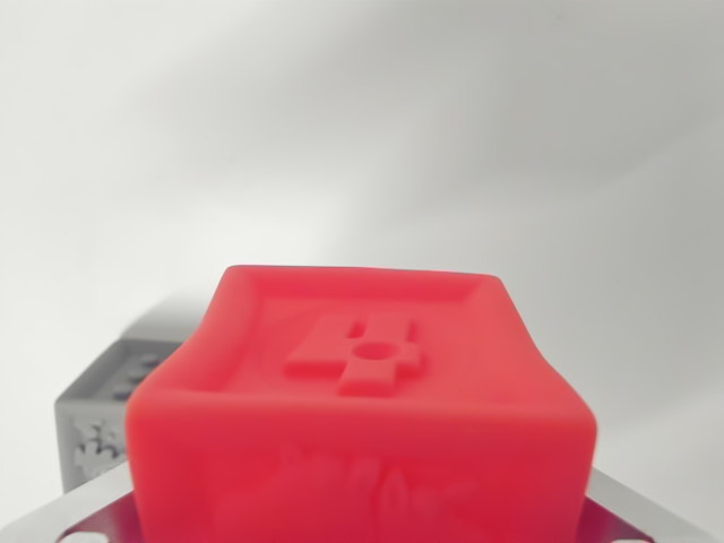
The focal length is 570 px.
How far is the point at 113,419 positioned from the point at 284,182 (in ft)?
0.35

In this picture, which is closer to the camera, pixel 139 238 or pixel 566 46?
pixel 566 46

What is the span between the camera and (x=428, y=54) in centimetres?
21.2

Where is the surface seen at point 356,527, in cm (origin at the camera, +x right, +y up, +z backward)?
(-0.2, -3.2, -7.3)

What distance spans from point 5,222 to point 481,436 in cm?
23.3

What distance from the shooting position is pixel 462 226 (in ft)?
0.76

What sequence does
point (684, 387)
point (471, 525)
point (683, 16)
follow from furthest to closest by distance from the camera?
point (684, 387)
point (683, 16)
point (471, 525)

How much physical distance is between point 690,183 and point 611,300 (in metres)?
0.05

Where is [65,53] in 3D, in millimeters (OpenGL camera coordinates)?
(-113, 81, -213)

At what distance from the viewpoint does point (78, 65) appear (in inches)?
8.44

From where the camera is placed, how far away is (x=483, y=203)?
22.8cm

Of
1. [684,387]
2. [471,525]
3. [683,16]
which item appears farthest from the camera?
[684,387]

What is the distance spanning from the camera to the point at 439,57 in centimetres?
21.2

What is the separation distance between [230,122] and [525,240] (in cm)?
12.5

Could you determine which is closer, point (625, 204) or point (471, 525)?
point (471, 525)

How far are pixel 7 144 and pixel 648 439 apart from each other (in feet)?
0.97

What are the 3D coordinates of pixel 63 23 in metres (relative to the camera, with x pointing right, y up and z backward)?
(-0.112, 0.091, -0.210)

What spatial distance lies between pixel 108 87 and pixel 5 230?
7.4 cm

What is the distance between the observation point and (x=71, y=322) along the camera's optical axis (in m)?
0.24

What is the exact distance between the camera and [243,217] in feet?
0.76

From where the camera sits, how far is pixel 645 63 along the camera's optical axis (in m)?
0.21

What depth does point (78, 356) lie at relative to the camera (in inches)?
9.85

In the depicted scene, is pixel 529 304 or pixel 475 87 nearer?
pixel 475 87
